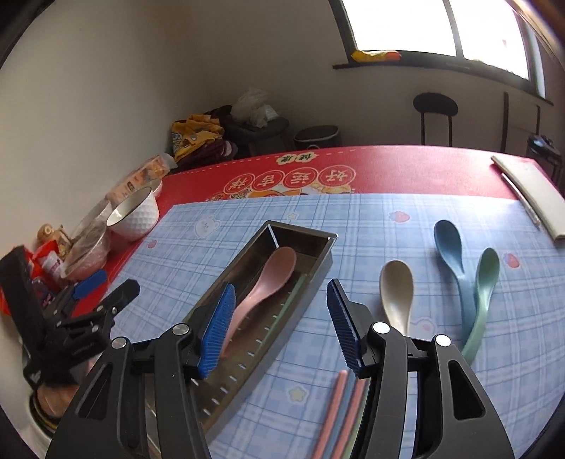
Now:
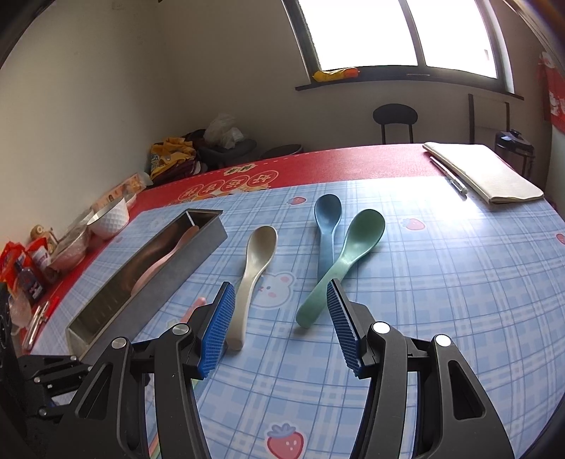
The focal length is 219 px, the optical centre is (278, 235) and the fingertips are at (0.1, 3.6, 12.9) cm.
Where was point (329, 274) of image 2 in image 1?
[478, 326]
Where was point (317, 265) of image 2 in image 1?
[458, 310]
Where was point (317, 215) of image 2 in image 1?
[440, 246]
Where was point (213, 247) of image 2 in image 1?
[320, 281]
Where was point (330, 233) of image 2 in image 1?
[462, 272]
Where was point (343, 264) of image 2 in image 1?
[484, 310]
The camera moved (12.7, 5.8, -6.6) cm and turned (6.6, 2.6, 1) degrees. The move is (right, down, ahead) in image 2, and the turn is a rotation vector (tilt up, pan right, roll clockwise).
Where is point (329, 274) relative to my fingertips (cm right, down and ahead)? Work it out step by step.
Match in image 1: (478, 326)
Lens distortion: too large to triangulate
Depth ≈ 18.0 cm
Right of the camera = (x - centre x) * depth / focal length = (329 - 278) * 18.0 / 219 = 4.2 cm
Down from the camera = (y - centre y) * depth / focal length = (274 - 235) * 18.0 / 219 = 3.2 cm
Offset = (right, down, depth) - fingertips = (4.2, 3.2, 18.0) - (0.1, 3.6, 12.9) = (4.1, -0.4, 5.1) cm
Would the fingertips close on that exact spot? no
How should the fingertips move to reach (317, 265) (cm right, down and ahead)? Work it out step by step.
Match in image 1: (458, 310)
Lens distortion: too large to triangulate
Depth ≈ 19.9 cm
Right of the camera ≈ 3.7 cm
Down from the camera ≈ 2.8 cm
Offset = (right, down, depth) - fingertips = (3.7, 2.8, 19.9) - (0.1, 3.6, 12.9) = (3.6, -0.8, 7.0) cm
Would the fingertips close on that exact spot? no
